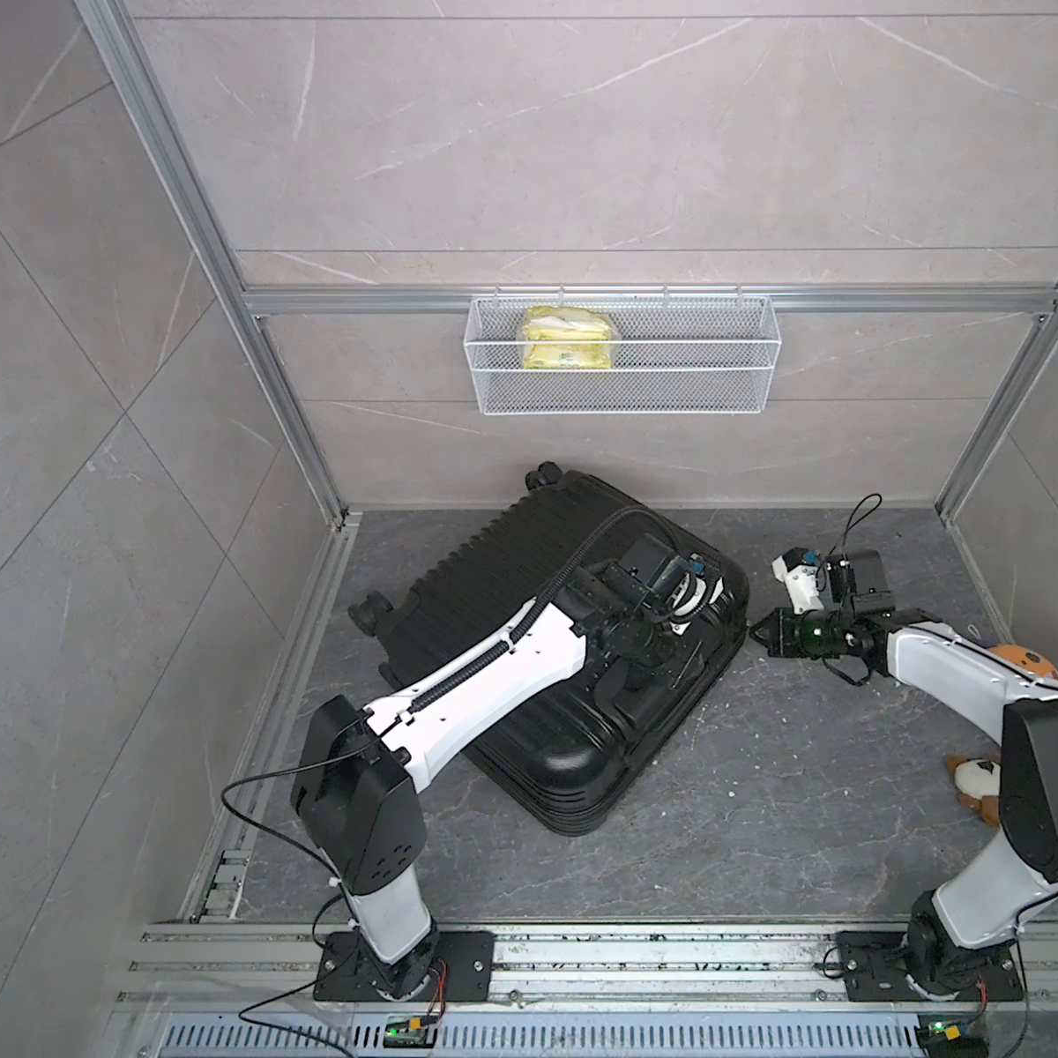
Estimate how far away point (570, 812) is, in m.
0.74
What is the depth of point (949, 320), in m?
0.98
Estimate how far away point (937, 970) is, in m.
0.69
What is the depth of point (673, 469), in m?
1.22
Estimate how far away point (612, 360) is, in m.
0.90
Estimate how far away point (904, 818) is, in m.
0.87
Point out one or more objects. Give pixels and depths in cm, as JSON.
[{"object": "white wire mesh basket", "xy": [666, 355], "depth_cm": 91.3}, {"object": "yellow packet in basket", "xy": [540, 323], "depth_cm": 88.3}, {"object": "aluminium base rail", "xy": [721, 992], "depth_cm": 74.4}]
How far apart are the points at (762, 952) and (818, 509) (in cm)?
76.9
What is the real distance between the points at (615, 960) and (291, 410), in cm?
95.1
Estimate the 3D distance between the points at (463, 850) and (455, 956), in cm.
12.2
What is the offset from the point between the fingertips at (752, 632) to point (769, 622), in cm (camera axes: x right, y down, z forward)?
1.5, -1.9, -3.9
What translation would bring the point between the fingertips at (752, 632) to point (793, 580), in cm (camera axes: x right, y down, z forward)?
4.1, -7.8, -6.7
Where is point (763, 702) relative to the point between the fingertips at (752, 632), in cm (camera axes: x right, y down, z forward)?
2.5, 10.9, 3.3
